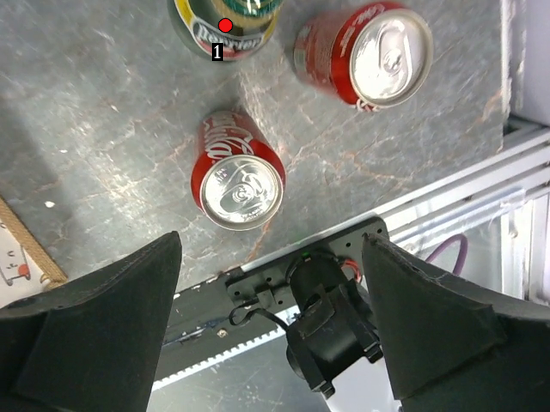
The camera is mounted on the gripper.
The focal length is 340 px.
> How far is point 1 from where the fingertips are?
106 mm.
